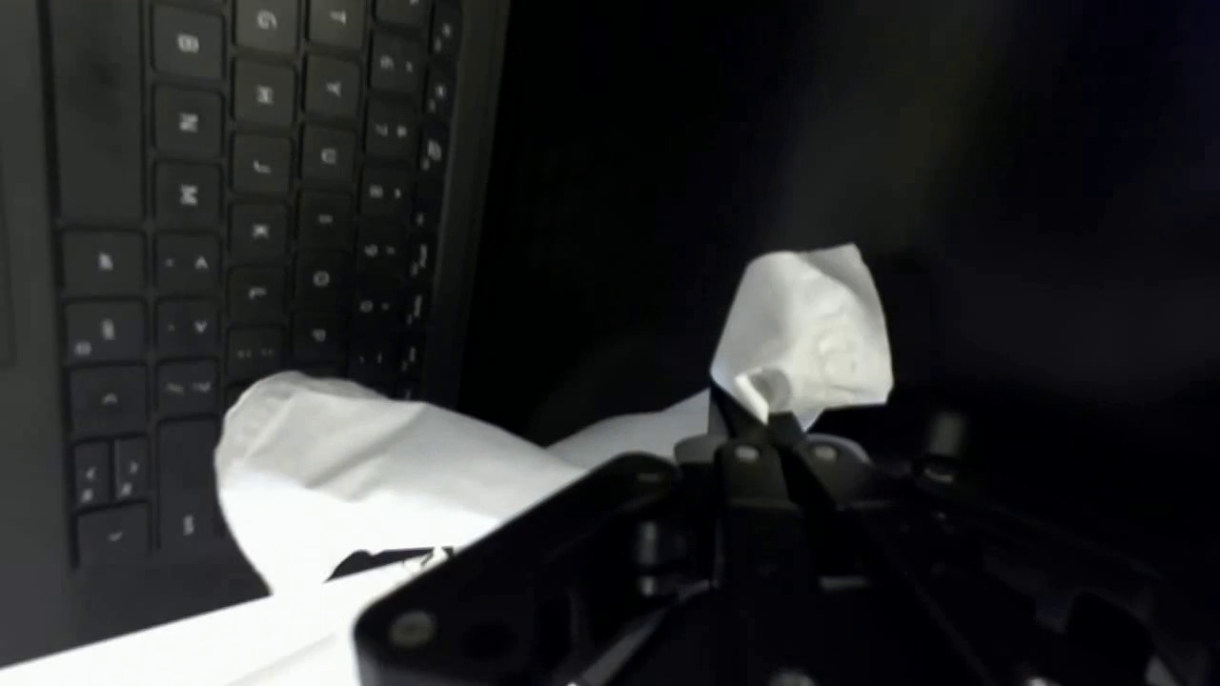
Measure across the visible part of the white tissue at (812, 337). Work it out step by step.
Real size ≈ 3.8 cm
Endpoints: (716, 349), (884, 329)
Size in the image = √((884 − 716)² + (349 − 329)²) = 169 px
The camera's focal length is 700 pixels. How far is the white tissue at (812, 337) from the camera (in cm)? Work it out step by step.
Depth = focal length × real size / size in the image = 700 × 3.8 / 169 = 15.7 cm
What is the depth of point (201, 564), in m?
0.23
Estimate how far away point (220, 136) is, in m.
0.19
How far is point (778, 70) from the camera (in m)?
0.20
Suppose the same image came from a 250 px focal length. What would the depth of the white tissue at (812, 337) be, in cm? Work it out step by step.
Depth = focal length × real size / size in the image = 250 × 3.8 / 169 = 5.6 cm
